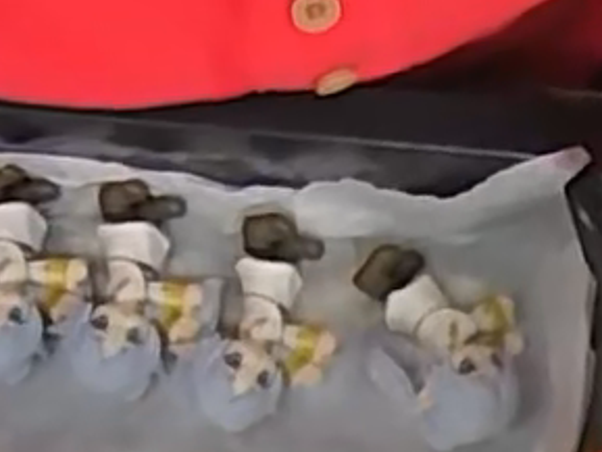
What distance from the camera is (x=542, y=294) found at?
1.244ft

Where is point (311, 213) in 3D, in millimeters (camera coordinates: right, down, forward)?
(3, -4, 393)

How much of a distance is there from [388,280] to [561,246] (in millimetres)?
53

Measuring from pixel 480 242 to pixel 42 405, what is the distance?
14.3 cm

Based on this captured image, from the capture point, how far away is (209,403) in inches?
14.46

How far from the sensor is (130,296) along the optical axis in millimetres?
379

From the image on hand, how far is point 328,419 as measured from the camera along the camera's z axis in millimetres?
392

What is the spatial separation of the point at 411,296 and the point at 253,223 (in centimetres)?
5.2

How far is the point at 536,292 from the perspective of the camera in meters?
0.38

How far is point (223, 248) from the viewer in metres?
0.40

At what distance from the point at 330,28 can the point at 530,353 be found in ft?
0.44

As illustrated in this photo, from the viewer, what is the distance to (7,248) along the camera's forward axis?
0.38 meters

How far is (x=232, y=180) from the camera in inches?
15.21

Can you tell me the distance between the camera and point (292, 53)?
307 mm

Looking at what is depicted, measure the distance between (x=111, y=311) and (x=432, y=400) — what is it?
0.10 m

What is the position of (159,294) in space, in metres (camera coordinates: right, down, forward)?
(-0.041, 0.020, 0.377)

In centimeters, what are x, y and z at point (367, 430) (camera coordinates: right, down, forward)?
(2.1, 6.2, 39.0)

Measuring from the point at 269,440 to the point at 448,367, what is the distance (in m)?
0.06
